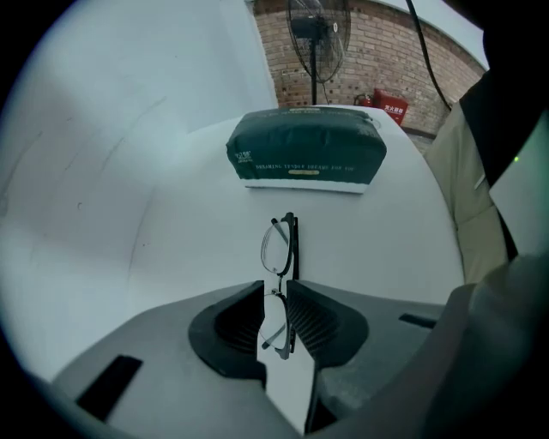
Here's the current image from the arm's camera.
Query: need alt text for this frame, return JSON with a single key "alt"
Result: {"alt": "Wrist camera view of a gripper over a pair of glasses on a white table, with a dark green pack behind them"}
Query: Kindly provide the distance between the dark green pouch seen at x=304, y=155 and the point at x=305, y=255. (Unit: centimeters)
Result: 11.8
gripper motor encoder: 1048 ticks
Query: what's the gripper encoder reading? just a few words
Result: 1048 ticks
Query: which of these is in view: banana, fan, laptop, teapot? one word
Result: fan
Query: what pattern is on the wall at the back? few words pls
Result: brick pattern
